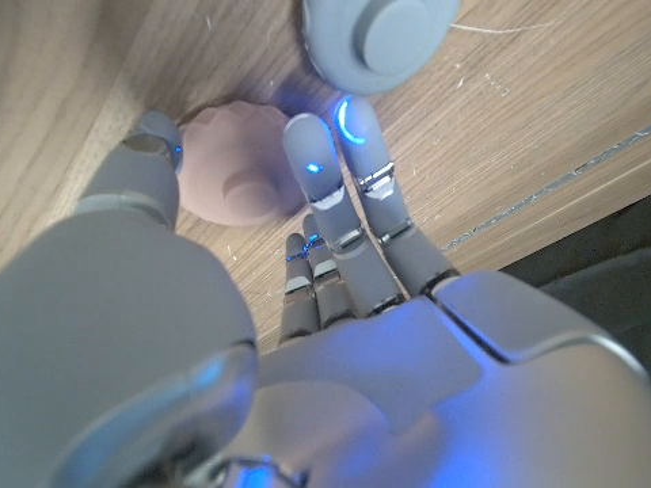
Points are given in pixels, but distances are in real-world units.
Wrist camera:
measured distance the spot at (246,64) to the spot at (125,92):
0.048 meters
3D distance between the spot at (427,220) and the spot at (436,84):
0.151 meters
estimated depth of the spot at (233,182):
0.143 meters
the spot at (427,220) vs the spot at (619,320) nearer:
the spot at (427,220)
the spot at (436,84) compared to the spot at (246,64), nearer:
the spot at (246,64)
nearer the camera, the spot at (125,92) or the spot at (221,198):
the spot at (125,92)
